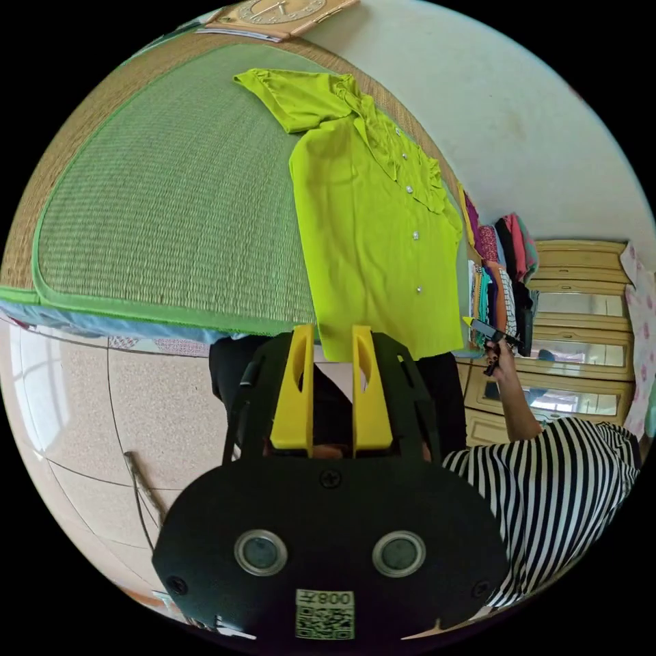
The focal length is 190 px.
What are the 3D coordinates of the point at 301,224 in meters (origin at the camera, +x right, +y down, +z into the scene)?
(-0.039, -0.143, 0.224)

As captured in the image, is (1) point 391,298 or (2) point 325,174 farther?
(1) point 391,298

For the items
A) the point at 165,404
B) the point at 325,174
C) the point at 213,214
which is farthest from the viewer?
the point at 165,404

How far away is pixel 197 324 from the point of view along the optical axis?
164 mm

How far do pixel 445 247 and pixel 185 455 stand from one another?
1.339m

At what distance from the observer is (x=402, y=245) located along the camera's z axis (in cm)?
37.9

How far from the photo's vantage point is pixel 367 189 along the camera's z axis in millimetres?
306

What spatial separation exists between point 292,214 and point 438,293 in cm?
45.3

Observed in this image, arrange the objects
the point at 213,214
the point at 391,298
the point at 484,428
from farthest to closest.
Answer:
1. the point at 484,428
2. the point at 391,298
3. the point at 213,214

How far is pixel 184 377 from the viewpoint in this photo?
62.5cm

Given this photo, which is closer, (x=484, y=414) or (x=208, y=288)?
(x=208, y=288)

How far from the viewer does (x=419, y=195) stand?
433 millimetres

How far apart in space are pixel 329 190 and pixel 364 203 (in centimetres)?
8.5

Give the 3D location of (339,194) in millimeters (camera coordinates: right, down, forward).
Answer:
(13, -227, 264)

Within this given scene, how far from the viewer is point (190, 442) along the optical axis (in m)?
0.633

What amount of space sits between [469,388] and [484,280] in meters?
1.323

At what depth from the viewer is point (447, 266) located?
0.555 m

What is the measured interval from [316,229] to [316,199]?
4.9cm

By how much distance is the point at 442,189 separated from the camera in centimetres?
53.6

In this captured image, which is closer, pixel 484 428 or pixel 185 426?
pixel 185 426

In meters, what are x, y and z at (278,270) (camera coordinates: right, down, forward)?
(-0.063, -0.076, 0.216)

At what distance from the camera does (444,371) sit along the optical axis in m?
0.546

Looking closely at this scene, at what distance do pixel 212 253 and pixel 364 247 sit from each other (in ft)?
0.766
